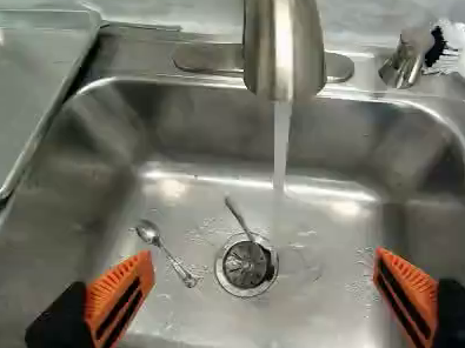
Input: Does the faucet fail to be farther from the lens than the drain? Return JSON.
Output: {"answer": "yes"}
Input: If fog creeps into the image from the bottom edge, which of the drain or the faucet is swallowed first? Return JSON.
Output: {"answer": "the drain"}
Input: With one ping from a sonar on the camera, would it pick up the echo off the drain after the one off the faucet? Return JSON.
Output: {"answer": "yes"}
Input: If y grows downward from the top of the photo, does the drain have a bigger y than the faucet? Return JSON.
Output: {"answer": "yes"}
